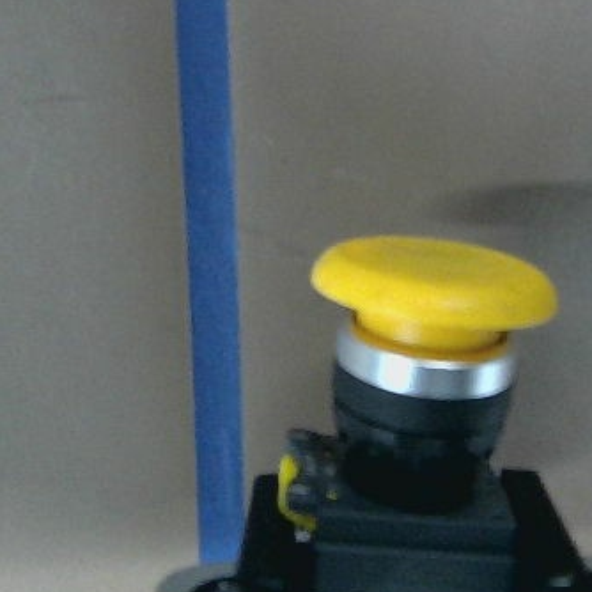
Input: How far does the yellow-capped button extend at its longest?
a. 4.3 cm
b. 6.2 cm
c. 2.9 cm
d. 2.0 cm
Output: a
